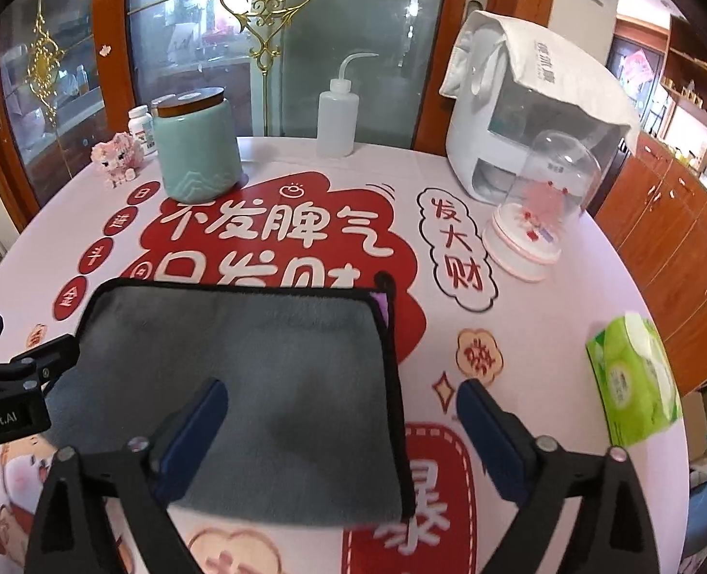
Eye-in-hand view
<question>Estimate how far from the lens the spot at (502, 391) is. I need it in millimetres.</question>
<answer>It's about 224 mm away.</answer>
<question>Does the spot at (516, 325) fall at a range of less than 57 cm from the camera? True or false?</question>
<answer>True</answer>
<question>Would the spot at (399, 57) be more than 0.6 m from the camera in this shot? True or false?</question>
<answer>False</answer>
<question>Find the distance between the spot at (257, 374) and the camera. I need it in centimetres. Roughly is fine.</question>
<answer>Roughly 20 cm.</answer>
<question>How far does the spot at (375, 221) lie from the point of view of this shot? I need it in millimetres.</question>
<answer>Maybe 348 mm.</answer>
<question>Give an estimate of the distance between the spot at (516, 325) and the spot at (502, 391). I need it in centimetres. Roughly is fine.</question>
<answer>Roughly 8 cm in a straight line.</answer>
